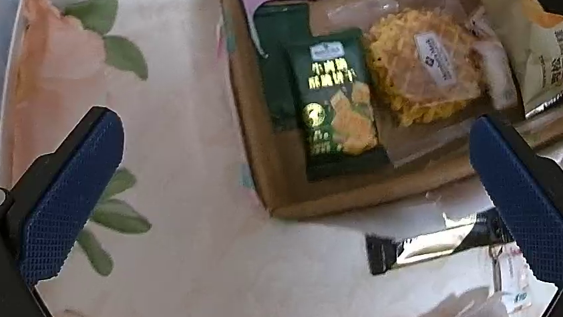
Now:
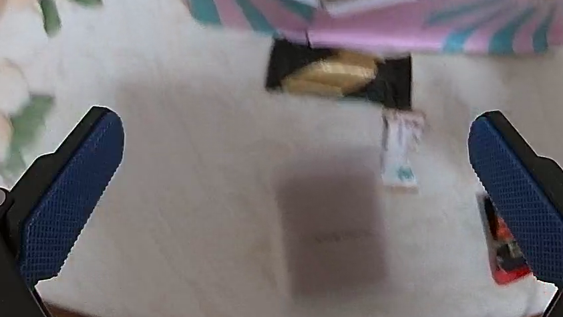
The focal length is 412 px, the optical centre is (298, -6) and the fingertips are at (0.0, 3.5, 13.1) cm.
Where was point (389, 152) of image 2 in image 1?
[504, 285]
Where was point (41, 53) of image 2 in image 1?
[107, 296]
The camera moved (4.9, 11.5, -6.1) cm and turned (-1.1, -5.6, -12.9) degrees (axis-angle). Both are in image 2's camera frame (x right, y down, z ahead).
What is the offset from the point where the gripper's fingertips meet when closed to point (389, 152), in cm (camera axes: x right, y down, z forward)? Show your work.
Same point in image 1: (504, 285)
Lens distortion: too large to triangulate
Depth by eye ~ 25.4 cm
Right of the camera ~ 6.0 cm
Down from the camera ~ 10.5 cm
Offset = (right, down, depth) - fingertips = (6.0, 10.5, 25.4) - (0.0, 3.5, 13.1) = (6.0, 7.0, 12.3) cm
Between the fingers? no
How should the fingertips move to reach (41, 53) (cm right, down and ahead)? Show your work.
Same point in image 1: (107, 296)
Lens distortion: too large to triangulate
Depth by eye ~ 26.4 cm
Right of the camera ~ -19.4 cm
Down from the camera ~ 4.4 cm
Offset = (right, down, depth) - fingertips = (-19.4, 4.4, 26.4) - (0.0, 3.5, 13.1) = (-19.4, 0.9, 13.3) cm
Between the fingers? no
